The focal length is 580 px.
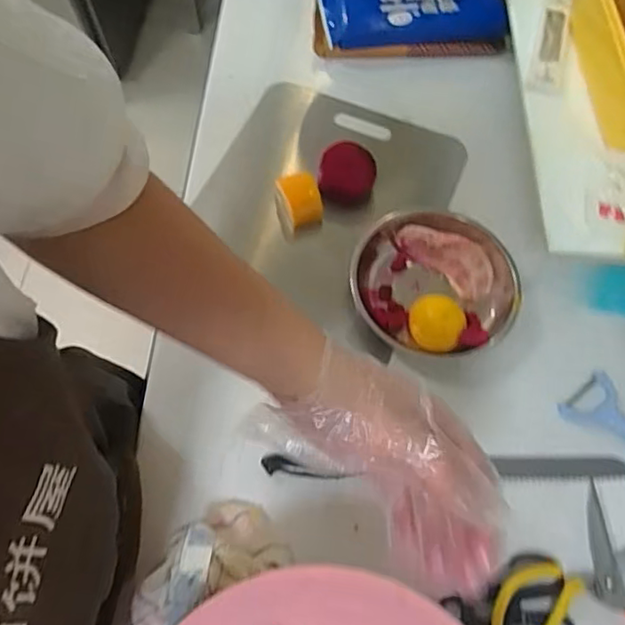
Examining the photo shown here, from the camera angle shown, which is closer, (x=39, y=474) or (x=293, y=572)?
(x=39, y=474)

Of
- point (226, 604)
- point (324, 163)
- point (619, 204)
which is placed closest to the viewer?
point (226, 604)

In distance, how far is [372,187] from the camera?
71.5 cm

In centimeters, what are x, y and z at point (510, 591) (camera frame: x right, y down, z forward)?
(17.8, 24.3, 55.2)

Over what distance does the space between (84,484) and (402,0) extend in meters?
0.764

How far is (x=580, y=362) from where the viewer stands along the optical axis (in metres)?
0.654

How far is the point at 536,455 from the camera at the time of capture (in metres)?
0.616

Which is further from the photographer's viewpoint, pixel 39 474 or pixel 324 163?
pixel 324 163

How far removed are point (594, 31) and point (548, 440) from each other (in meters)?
0.460

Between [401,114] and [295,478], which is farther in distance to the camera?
[401,114]

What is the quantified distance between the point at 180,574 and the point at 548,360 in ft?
1.427

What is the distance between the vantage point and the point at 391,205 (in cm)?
70.8

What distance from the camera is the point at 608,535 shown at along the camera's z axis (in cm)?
57.8

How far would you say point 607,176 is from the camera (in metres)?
0.556

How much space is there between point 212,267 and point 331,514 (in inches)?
13.01

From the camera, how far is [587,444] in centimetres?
61.6

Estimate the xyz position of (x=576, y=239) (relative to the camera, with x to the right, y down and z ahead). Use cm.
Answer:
(24.8, -7.3, 53.6)

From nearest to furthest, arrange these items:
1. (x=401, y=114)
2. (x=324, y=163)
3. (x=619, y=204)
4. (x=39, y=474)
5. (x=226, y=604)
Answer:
(x=39, y=474) → (x=226, y=604) → (x=619, y=204) → (x=324, y=163) → (x=401, y=114)

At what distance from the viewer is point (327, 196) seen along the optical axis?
2.350 ft

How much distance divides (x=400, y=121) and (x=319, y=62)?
155 millimetres

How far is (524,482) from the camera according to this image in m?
0.605

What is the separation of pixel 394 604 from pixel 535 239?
44.3 cm

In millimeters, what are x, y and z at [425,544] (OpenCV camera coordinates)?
(68, 136, 368)
